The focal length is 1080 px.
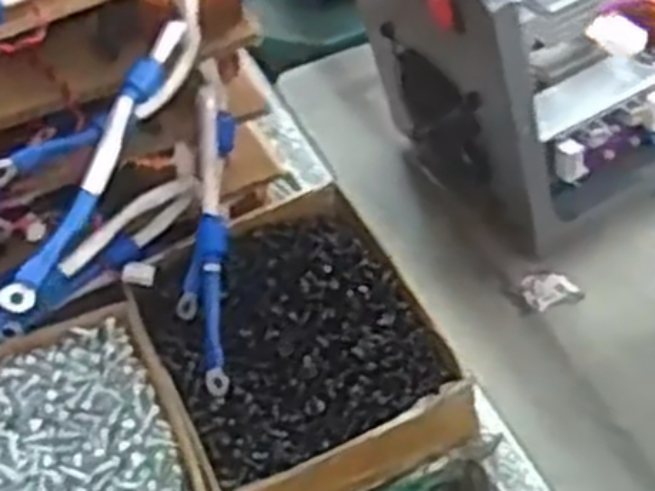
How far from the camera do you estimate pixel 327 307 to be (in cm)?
58.7

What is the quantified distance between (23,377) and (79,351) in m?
0.029

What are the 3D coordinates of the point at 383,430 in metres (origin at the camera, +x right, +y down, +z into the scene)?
(0.026, 0.086, 0.505)

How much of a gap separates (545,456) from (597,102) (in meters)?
0.207

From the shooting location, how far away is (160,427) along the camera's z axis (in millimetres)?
534

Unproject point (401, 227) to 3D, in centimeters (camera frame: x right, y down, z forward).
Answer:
(4.5, -1.1, 65.7)

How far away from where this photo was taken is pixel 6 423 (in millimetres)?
555

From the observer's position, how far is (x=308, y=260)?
1.992ft

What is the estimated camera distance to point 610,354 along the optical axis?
1.856 feet

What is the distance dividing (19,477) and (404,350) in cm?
19.1

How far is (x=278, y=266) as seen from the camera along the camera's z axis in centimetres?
60.3

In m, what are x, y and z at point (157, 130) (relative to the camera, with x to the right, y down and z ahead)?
(-0.088, -0.061, 0.597)

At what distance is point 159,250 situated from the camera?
23.80 inches

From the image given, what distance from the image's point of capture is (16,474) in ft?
1.761

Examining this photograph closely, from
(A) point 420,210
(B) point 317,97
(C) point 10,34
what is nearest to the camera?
(C) point 10,34

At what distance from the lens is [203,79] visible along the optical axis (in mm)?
582

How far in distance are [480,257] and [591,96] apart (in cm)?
11.4

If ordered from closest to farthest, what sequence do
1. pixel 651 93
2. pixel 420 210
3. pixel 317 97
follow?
pixel 651 93 → pixel 420 210 → pixel 317 97

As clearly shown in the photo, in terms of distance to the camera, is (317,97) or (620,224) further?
(317,97)

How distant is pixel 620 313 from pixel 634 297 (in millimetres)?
13

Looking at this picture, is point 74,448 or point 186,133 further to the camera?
point 186,133

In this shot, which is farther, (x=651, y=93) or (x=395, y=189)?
(x=395, y=189)

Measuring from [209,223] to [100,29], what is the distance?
0.111 metres
